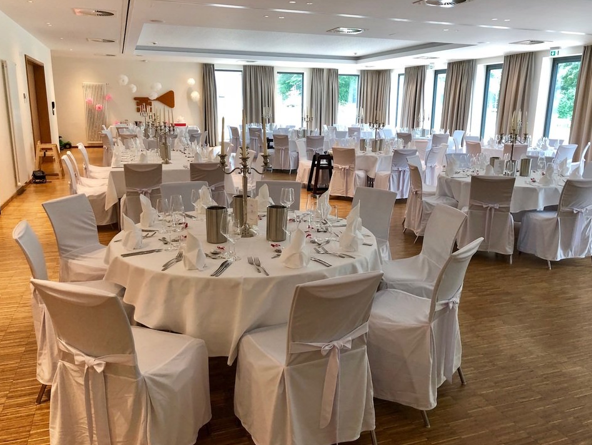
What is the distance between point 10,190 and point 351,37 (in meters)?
8.27

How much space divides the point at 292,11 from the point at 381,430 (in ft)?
21.1

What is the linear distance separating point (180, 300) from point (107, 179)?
4.50m

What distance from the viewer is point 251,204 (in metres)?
3.09

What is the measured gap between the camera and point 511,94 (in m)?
12.7

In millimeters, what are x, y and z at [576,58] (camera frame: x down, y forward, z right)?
(-3963, 11528, 6778)

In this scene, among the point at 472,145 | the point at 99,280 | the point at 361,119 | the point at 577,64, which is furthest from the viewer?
the point at 361,119

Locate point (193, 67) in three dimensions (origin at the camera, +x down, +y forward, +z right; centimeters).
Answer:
(-583, 1792, -386)

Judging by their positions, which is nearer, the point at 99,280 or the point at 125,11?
the point at 99,280

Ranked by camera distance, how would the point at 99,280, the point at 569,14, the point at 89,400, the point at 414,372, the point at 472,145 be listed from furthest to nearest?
the point at 472,145 → the point at 569,14 → the point at 99,280 → the point at 414,372 → the point at 89,400

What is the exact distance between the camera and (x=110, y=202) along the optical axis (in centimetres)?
597

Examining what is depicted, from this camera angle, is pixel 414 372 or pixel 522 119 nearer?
pixel 414 372

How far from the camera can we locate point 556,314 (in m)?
4.06

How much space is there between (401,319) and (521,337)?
1.54m

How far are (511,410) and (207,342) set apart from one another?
1800 mm

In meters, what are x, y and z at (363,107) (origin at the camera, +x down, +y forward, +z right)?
(-4.77, 19.75, 2.80)

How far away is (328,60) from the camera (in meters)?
16.2

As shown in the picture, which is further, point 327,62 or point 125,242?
point 327,62

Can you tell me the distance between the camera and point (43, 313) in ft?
9.02

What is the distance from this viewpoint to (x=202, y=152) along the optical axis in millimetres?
7474

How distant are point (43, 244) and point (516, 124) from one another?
19.1ft

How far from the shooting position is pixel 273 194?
4629 millimetres

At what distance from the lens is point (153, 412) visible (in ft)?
6.79
